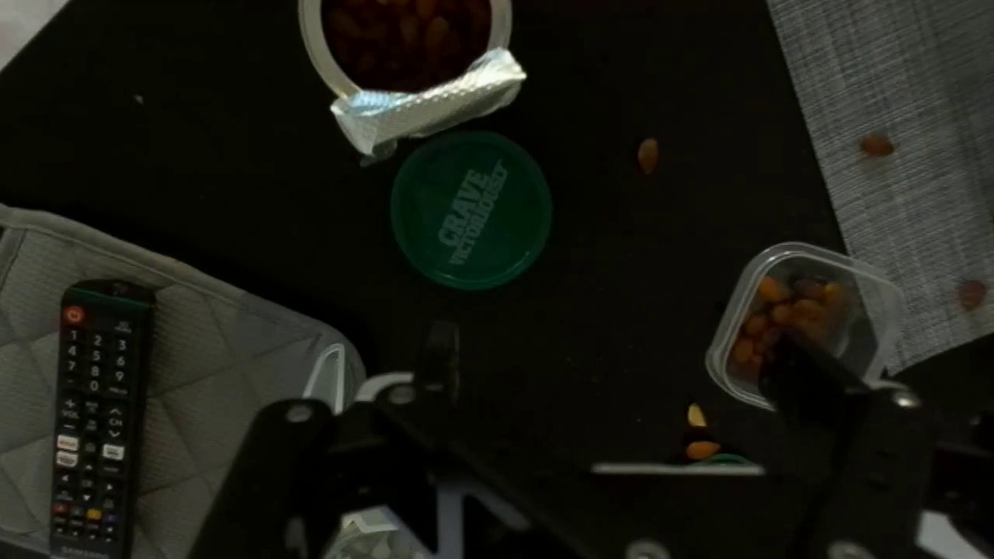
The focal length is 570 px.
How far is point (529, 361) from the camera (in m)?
0.339
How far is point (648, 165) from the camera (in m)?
0.308
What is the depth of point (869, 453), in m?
0.091
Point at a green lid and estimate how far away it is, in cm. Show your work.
Pixel: (472, 210)
Edge pixels: (394, 236), (548, 185)
Size in the image = √((548 - 394)² + (236 - 185)²) = 162 px
Physical size ≈ 8.8 cm
Depth = focal length · physical size / size in the image = 570 · 8.8 / 162 = 31.0 cm
